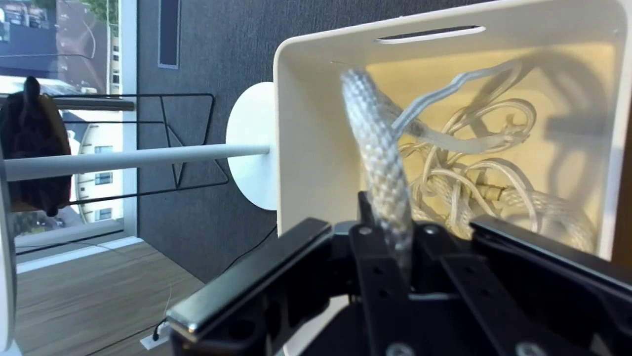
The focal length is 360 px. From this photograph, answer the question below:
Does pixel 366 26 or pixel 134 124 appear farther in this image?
pixel 134 124

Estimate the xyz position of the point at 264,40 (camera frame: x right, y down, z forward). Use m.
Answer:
(-0.258, -0.690, 1.811)

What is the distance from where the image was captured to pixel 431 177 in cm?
45.7

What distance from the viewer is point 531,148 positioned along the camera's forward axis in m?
0.379

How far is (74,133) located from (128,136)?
34.5cm

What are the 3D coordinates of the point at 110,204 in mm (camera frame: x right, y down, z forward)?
(-1700, 219, 2996)

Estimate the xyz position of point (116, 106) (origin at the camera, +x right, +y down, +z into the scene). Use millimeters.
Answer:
(-1408, -512, 2562)

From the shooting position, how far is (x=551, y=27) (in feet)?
0.945

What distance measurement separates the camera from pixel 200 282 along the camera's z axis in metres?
2.231

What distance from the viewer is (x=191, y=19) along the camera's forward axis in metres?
2.245

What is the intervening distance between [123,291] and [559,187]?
2.322m

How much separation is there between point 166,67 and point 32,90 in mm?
1090

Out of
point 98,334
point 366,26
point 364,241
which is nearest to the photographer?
point 364,241

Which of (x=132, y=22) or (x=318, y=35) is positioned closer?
(x=318, y=35)

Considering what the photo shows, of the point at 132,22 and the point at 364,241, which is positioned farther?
the point at 132,22

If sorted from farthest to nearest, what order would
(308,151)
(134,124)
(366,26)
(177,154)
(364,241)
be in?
1. (134,124)
2. (177,154)
3. (308,151)
4. (366,26)
5. (364,241)

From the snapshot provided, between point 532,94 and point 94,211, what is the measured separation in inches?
129.22

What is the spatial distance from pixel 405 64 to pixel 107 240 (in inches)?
119.32

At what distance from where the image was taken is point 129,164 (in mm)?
1251

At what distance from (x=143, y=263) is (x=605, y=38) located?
266.5 centimetres

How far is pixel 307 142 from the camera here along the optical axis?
1.455 feet

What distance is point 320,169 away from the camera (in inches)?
18.36

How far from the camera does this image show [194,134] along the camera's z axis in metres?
2.235
